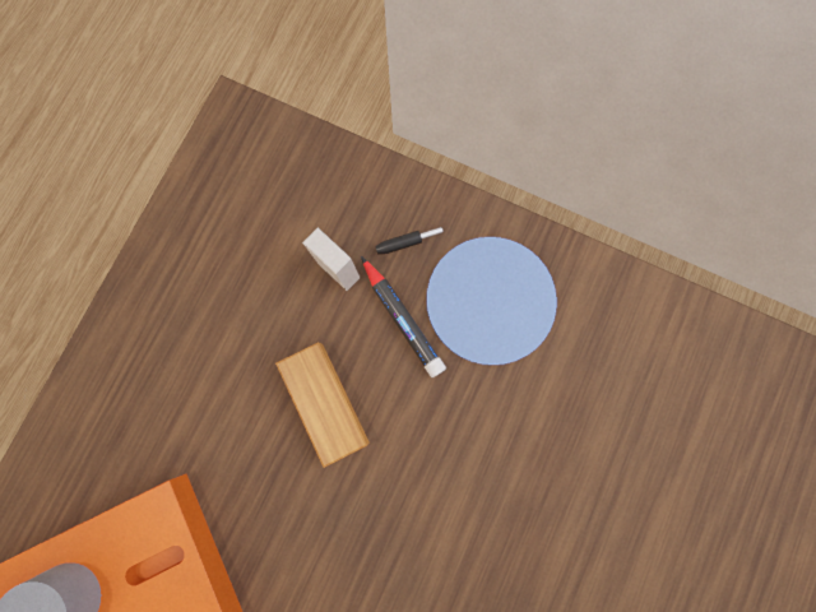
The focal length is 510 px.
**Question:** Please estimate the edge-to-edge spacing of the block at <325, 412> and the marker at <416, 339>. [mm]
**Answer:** 54mm

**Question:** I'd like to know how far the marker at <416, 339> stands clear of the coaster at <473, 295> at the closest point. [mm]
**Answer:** 9mm

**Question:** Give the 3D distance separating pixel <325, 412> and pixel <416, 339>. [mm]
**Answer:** 83mm

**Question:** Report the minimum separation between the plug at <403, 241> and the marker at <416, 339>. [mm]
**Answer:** 10mm

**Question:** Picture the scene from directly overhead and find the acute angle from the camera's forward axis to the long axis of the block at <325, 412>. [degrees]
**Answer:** 25 deg

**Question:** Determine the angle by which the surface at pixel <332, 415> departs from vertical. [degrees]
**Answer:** 90 deg

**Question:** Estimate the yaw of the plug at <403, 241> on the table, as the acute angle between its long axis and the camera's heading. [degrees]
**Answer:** 73 deg

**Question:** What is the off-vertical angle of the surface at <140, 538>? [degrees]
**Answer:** 90 deg

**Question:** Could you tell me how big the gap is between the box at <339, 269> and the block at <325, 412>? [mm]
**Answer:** 45mm

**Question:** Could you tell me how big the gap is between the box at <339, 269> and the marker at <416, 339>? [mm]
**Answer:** 6mm

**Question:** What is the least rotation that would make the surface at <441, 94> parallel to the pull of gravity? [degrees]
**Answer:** 0 deg

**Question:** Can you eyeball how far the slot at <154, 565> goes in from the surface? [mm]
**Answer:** 13mm

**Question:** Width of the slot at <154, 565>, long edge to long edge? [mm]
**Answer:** 13mm

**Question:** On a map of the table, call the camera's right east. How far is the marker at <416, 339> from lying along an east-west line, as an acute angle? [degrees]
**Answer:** 56 deg

